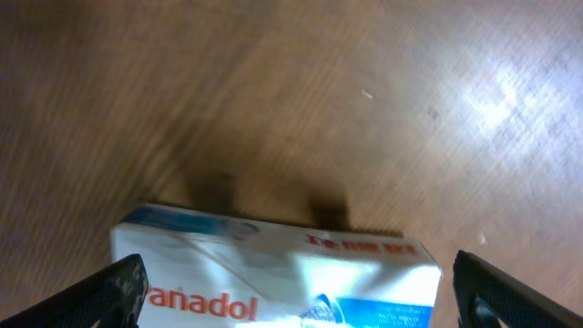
Input: Do we move right or left to line up with the white box at <243, 272>?
Output: Left
Input: How far is the white box at <243, 272> beyond where the jaws currently end, along the gripper axis? Give it in mm.
Output: About 8 mm
Input: How far vertically does the white box at <243, 272> sit from the gripper's forward line, in the gripper's own frame? Give it in mm.
Output: 9 mm down
